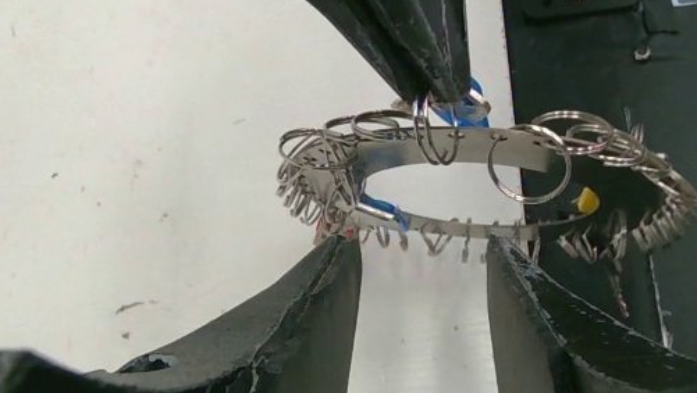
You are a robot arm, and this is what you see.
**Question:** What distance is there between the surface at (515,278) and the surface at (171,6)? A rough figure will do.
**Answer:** 375 millimetres

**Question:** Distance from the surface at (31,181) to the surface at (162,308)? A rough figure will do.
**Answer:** 131 millimetres

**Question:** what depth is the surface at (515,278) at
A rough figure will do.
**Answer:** 112 millimetres

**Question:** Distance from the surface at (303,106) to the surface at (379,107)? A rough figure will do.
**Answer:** 47 millimetres

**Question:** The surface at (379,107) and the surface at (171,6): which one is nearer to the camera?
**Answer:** the surface at (379,107)

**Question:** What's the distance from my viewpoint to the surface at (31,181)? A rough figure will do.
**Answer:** 413 millimetres

